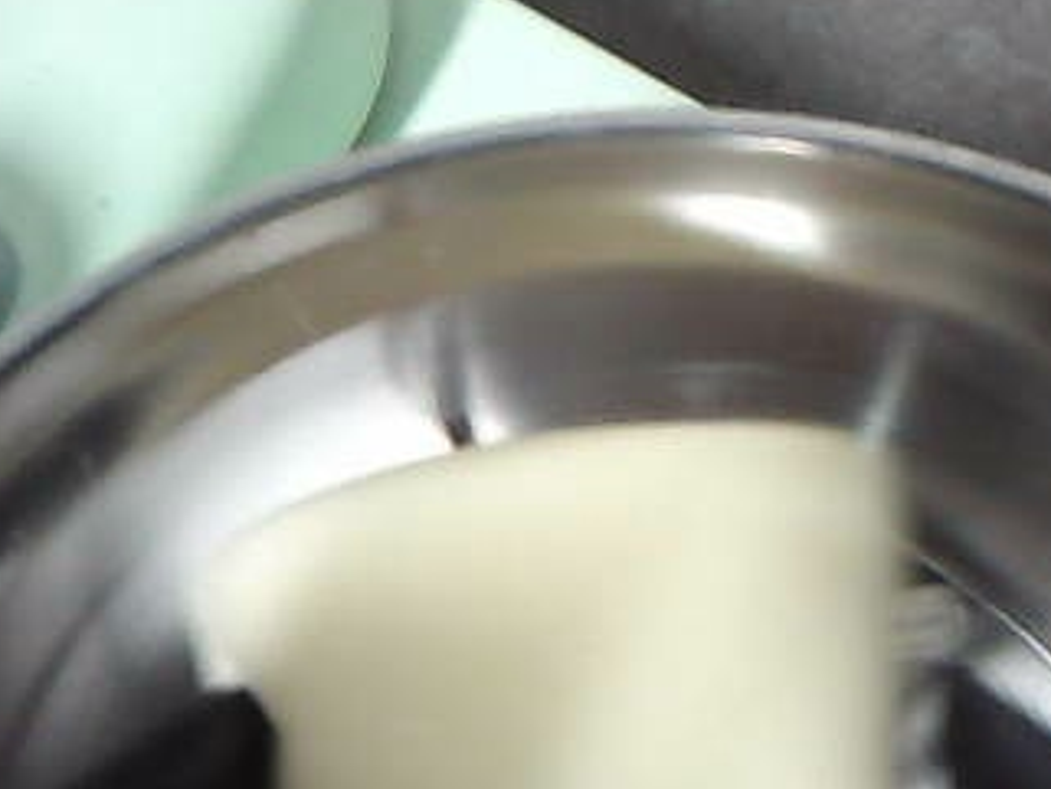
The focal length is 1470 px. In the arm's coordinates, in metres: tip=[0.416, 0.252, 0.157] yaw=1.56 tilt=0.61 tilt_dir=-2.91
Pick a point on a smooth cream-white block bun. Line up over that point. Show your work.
Smooth cream-white block bun: at (561, 672)
Spot straight below the gripper: (614, 722)
Offset right in the picture ≈ -0.004 m
Offset up in the picture ≈ 0.004 m
Picture right, in the arm's axes = (cos(yaw), sin(yaw)) = (cos(1.56), sin(1.56)) = (0.011, 1.000)
Picture up, in the arm's axes = (-sin(yaw), cos(yaw)) = (-1.000, 0.011)
Move = offset right × picture right + offset up × picture up = -0.004 × (0.011, 1.000) + 0.004 × (-1.000, 0.011) = (-0.004, -0.004) m
New position = tip + move = (0.416, 0.252) + (-0.004, -0.004) = (0.412, 0.248) m
Distance to move = √((-0.004)² + (-0.004)²) = 0.006 m
Lined up before the move (within 0.02 m)? 0.006 < 0.02, so yes
